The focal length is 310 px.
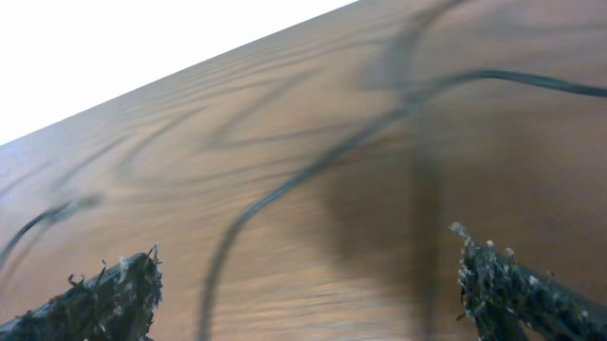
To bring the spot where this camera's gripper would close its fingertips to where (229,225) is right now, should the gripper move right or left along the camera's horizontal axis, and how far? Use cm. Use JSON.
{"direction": "left", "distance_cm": 5.2}

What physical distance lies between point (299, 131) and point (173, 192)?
0.12m

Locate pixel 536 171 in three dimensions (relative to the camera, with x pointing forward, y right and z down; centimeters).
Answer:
(17.0, 13.1, 0.2)

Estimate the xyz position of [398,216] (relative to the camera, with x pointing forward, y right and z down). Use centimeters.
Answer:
(18.7, 6.0, 2.9)

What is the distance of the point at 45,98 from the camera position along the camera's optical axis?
1.137 ft

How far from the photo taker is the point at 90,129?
35.0cm

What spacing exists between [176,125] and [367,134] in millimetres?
186

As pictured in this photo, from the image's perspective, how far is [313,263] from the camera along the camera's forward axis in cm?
19.3

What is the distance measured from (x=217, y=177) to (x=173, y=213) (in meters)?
0.05

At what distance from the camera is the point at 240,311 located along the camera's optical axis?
197mm

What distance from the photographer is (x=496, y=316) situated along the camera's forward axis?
0.268ft

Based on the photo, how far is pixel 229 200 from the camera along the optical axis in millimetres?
237

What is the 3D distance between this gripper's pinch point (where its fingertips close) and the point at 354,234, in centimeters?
10.3

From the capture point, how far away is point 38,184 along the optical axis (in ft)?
1.12

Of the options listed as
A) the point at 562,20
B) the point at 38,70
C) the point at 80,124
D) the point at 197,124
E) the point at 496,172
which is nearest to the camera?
the point at 496,172

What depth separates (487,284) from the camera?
82 millimetres

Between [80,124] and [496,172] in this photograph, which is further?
[80,124]

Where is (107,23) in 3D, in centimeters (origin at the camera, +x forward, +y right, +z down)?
(27.1, -17.2, -13.0)

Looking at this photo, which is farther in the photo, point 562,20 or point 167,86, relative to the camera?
point 167,86

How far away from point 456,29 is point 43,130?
477mm

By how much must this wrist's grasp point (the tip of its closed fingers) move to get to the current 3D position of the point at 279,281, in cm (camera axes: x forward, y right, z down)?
(10.2, -1.3, 3.7)

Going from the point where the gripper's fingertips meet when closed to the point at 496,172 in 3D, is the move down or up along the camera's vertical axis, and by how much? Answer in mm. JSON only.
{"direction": "up", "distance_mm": 33}

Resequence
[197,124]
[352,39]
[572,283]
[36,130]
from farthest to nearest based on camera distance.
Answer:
[36,130] → [197,124] → [352,39] → [572,283]

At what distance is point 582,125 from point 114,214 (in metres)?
0.35

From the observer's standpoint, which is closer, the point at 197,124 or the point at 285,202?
the point at 285,202

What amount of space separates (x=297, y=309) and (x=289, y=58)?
0.684ft

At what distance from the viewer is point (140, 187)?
27.9 centimetres
